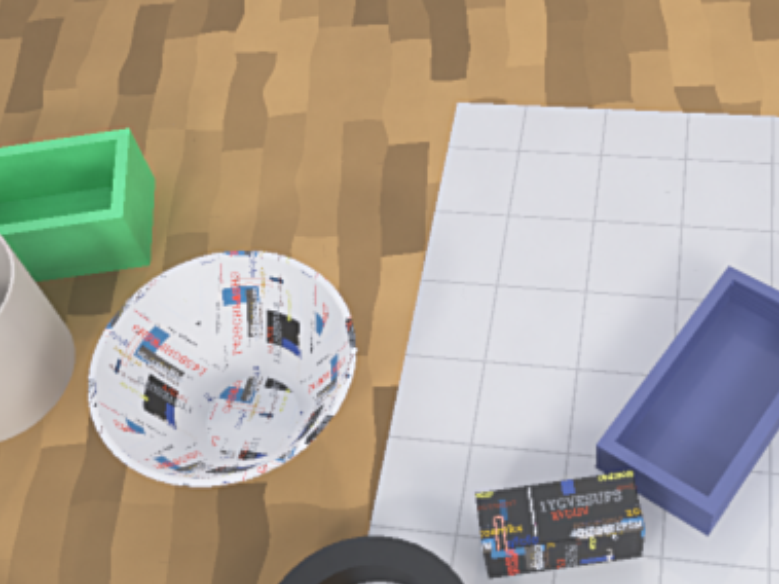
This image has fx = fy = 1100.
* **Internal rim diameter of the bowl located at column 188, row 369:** 128 mm
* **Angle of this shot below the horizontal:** 55°
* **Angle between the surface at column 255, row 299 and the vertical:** 32°
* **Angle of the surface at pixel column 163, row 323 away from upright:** 31°
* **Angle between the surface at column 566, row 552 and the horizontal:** 90°
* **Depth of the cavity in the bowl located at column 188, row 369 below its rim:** 60 mm
